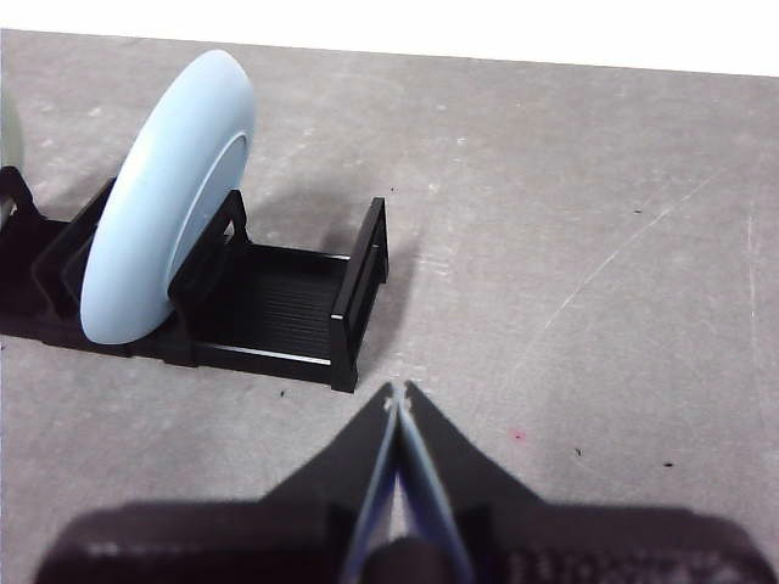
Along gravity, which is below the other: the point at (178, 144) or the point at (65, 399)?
the point at (65, 399)
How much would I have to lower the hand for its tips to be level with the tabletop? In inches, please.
approx. 8.2 inches
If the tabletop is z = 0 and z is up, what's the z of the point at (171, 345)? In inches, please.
approx. 0.8 inches
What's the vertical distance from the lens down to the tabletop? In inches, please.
approx. 12.7 inches
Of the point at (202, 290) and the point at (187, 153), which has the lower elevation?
the point at (202, 290)
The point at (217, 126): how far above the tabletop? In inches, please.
approx. 6.5 inches
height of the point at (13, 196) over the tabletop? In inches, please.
approx. 2.1 inches
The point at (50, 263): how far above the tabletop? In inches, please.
approx. 3.0 inches
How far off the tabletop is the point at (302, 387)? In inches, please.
approx. 0.0 inches
